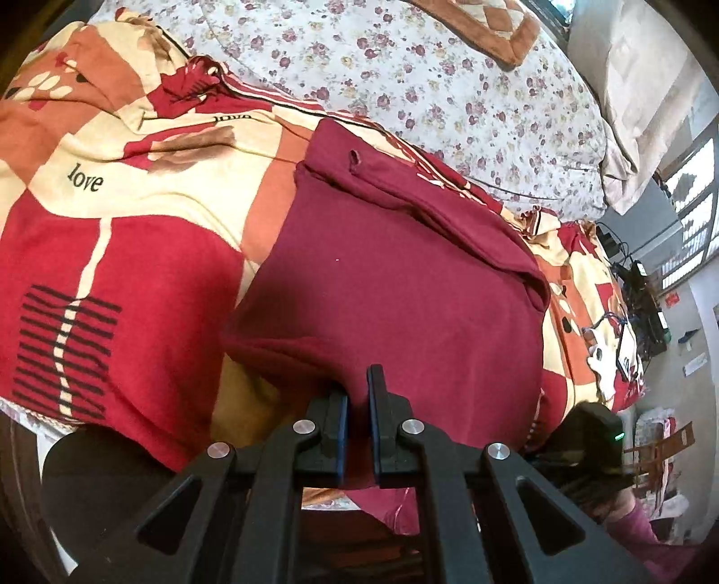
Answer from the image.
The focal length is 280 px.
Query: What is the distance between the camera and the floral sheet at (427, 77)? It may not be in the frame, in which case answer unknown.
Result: 388 mm
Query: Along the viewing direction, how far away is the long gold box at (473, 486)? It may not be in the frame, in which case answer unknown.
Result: unknown
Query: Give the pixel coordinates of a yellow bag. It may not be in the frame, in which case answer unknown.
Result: unknown
